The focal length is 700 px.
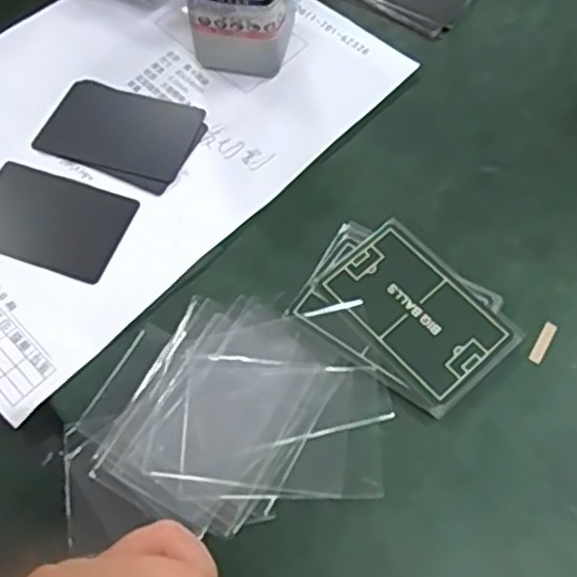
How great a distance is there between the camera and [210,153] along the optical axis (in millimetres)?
395

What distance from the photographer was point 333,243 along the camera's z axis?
36.2 centimetres

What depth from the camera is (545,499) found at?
30.8 centimetres

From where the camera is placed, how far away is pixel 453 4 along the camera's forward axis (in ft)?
1.432

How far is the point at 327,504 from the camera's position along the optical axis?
310 millimetres

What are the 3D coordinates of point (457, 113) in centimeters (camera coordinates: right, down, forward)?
(9.7, -10.0, 39.5)

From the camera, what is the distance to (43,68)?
0.421 m

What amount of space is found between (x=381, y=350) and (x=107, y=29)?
269mm

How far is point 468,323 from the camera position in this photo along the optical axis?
0.337 metres

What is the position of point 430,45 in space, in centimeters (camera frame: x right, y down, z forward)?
(8.7, -15.0, 42.3)

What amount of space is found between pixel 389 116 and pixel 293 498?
0.216 metres

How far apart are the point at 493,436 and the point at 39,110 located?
0.307 meters

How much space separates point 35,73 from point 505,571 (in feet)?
1.203

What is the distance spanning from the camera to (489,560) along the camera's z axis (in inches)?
11.82

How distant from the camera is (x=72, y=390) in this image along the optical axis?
0.337 meters

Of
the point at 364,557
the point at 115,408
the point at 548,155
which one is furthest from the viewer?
the point at 548,155

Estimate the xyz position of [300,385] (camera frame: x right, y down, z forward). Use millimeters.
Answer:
(6, 45, 331)

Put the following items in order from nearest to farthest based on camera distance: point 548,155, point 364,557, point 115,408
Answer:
point 364,557
point 115,408
point 548,155

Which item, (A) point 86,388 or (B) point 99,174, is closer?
(A) point 86,388

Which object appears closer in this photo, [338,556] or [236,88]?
[338,556]

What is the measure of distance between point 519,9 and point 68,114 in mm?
287

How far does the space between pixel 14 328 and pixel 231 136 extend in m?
0.156
